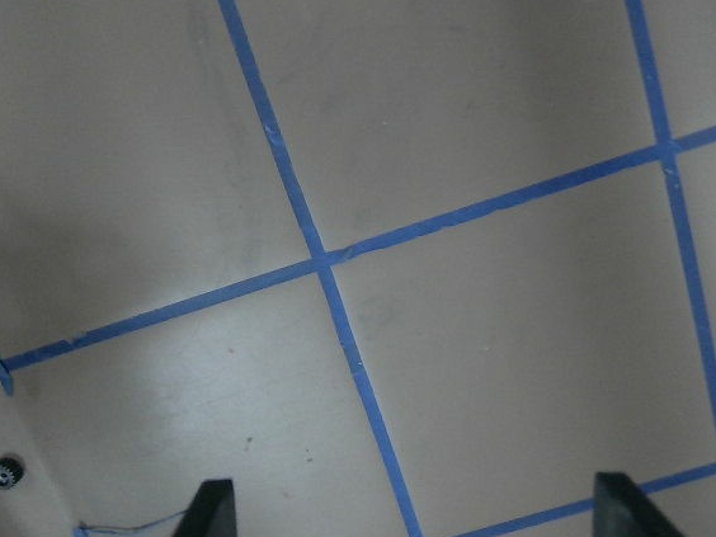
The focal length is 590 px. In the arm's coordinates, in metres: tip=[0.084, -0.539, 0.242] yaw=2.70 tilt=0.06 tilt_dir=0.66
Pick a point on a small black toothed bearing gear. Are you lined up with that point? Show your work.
Small black toothed bearing gear: at (6, 472)
Where the gripper would land: (394, 300)
Gap right in the picture ≈ -0.293 m
Gap up in the picture ≈ -0.129 m
Picture right, in the arm's axes = (cos(yaw), sin(yaw)) = (cos(2.70), sin(2.70)) = (-0.904, 0.427)
Picture up, in the arm's axes = (-sin(yaw), cos(yaw)) = (-0.427, -0.904)
Move = gap right * picture right + gap up * picture up = -0.293 * (-0.904, 0.427) + (-0.129) * (-0.427, -0.904) = (0.320, -0.008) m
Target = tip + move = (0.084, -0.539) + (0.320, -0.008) = (0.404, -0.547) m
Distance to move = sqrt(0.320^2 + (-0.008)^2) = 0.320 m
Lined up (within 0.02 m)? 0.320 >= 0.02, so no
